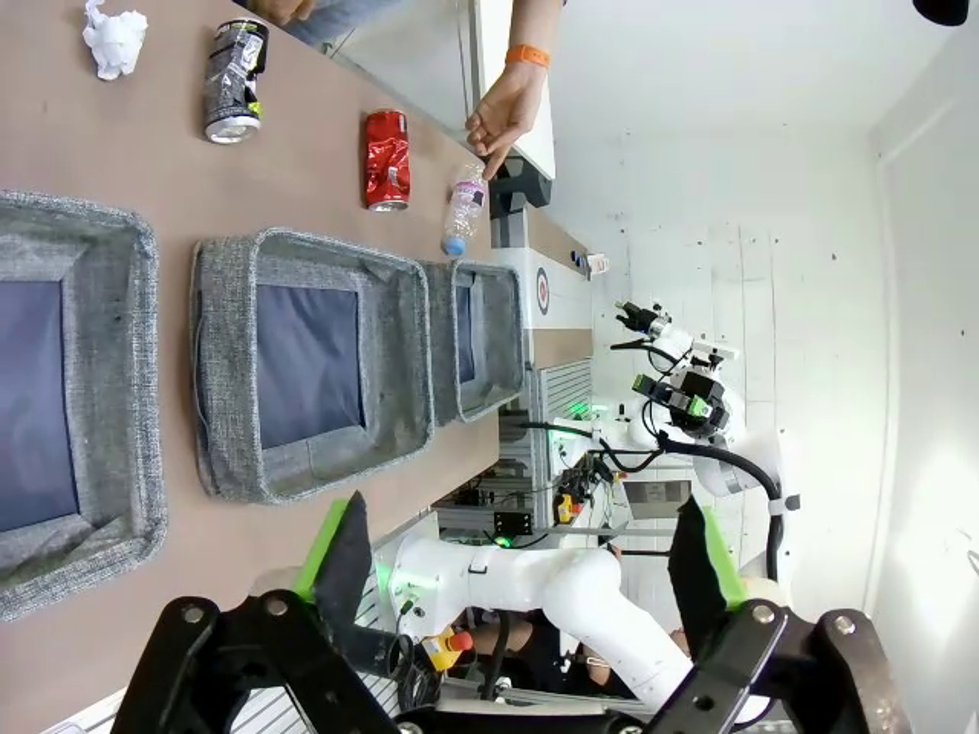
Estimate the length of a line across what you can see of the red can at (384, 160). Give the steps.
Physical size ≈ 5.2 cm
Opposite edges: (366, 161), (408, 160)
Size in the image = √((408 − 366)² + (161 − 160)²) = 42 px
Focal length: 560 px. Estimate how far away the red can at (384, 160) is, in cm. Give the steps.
Distance from the camera = focal length × physical size ÷ size in the image = 560 × 5.2 ÷ 42 = 69.3 cm
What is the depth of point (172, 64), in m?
0.364
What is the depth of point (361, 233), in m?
0.657
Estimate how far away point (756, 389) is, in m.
3.307
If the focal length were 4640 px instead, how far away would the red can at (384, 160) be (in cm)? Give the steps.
Distance from the camera = focal length × physical size ÷ size in the image = 4640 × 5.2 ÷ 42 = 574.5 cm
